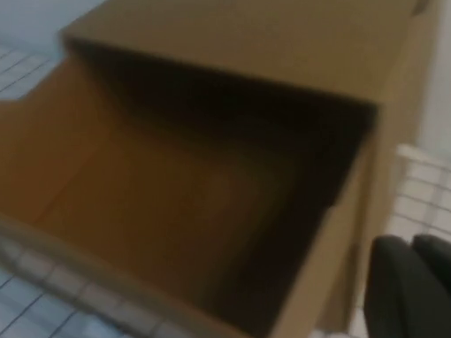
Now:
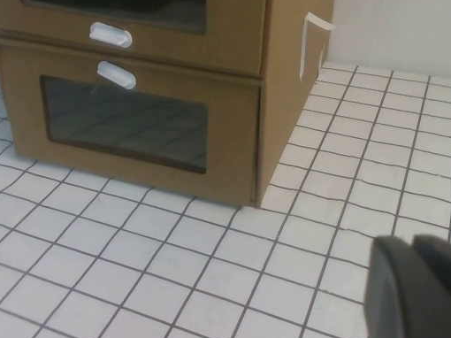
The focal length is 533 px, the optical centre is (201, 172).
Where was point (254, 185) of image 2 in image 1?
[344, 319]
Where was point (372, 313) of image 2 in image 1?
on the gripper
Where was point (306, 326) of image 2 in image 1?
out of view
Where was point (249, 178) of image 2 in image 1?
[340, 314]
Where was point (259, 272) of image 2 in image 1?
out of view
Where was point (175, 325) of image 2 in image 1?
out of view
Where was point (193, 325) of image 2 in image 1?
out of view
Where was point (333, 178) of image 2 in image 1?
hidden
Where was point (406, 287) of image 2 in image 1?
on the gripper
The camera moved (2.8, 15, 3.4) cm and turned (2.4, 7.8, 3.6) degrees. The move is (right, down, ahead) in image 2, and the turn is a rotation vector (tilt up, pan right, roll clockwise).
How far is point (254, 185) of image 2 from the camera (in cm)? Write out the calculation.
Match in image 1: (344, 319)
Lens distortion: small
Without the rotation = (344, 319) rotated by (-2.4, -7.8, -3.6) degrees = (279, 332)
Shift in y = 332 - 185 = 147 px
Pixels from centre = 332 - 172 = 160 px
Depth = (focal length * move down - pixels from centre * move ahead) / shift = (533 * 15 - 160 * 3.4) / 147 = (7995 - 544) / 147 = 7451 / 147 = 50.7 cm
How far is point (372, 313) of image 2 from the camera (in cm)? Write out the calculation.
Match in image 1: it moves with the camera, so can't triangulate
Estimated depth: about 11.0 cm
